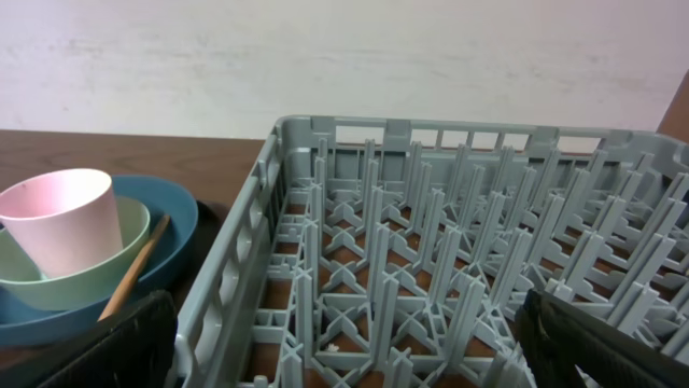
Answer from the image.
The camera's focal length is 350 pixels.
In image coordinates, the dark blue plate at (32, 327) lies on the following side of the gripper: left.
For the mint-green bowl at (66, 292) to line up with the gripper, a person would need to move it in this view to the right.
